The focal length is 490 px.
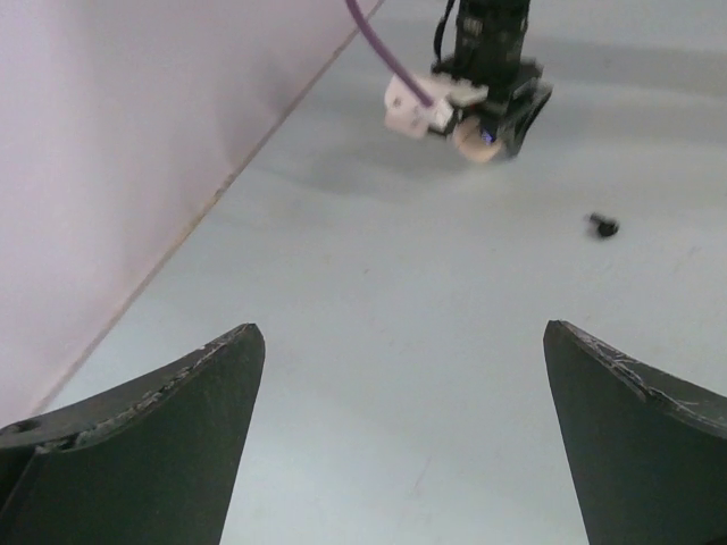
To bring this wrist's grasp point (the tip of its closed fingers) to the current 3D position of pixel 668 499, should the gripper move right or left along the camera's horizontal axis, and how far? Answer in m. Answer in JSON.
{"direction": "right", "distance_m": 0.037}

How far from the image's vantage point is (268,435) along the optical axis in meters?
0.431

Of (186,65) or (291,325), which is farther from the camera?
(186,65)

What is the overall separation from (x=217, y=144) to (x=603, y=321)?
489 millimetres

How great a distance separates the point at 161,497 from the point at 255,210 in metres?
0.521

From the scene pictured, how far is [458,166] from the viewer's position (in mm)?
526

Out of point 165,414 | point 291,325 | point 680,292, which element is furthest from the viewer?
point 291,325

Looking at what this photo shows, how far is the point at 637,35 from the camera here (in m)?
0.541

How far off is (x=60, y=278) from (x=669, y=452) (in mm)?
581

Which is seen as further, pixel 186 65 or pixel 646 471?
pixel 186 65

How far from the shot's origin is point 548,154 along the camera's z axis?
0.491m

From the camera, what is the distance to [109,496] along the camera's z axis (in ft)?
0.258

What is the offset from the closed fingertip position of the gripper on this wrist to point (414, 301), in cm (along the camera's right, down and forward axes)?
(3.6, 0.8, 30.4)

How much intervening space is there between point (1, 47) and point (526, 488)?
55.8 centimetres

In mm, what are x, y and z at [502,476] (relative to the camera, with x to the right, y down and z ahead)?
(102, 149, 347)

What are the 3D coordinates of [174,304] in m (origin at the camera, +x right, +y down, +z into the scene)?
(-0.205, 0.035, 0.556)

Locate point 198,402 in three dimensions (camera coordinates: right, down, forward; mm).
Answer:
(-35, 28, 109)

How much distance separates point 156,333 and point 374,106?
0.374m

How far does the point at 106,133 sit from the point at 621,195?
517mm

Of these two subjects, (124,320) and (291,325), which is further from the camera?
(124,320)

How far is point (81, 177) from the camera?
0.518 m

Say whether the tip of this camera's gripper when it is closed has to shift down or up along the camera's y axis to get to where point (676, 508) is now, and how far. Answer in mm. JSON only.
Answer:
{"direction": "down", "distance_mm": 18}

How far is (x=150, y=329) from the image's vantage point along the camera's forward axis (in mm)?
548

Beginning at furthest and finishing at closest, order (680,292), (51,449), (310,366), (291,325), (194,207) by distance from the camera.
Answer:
(194,207), (291,325), (310,366), (680,292), (51,449)

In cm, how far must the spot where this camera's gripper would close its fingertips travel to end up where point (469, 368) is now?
26.9

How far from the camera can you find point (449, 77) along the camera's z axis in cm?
41.2

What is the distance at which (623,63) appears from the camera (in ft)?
1.723
